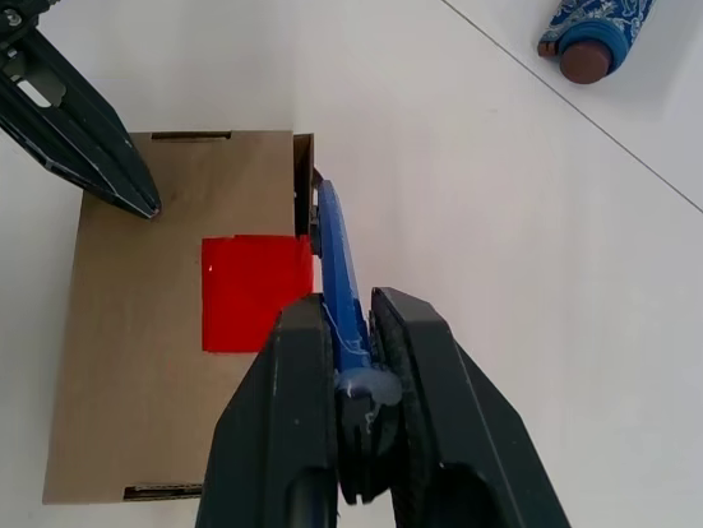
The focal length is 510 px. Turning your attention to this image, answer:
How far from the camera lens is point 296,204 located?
0.700 feet

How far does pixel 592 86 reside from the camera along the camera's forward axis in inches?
12.46

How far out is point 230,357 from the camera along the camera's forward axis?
0.19m

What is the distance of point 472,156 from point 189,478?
0.22 m

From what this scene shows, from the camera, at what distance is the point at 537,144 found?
30.0 centimetres

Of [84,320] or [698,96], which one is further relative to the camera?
[698,96]

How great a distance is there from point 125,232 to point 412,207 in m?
0.15

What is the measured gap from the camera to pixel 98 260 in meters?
0.19

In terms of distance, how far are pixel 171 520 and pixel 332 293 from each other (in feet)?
0.61

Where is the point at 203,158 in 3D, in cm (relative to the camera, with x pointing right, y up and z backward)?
(-6.4, 4.5, -21.3)

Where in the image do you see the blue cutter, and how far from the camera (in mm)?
(337, 272), 97 mm

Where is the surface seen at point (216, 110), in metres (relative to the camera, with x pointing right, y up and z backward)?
(-0.080, 0.090, -0.291)

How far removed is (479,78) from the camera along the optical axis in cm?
31.3

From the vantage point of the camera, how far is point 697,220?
29.1cm

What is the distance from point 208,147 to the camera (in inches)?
8.45

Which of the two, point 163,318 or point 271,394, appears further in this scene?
point 163,318

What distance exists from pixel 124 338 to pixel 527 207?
218mm

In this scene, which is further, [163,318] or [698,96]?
[698,96]
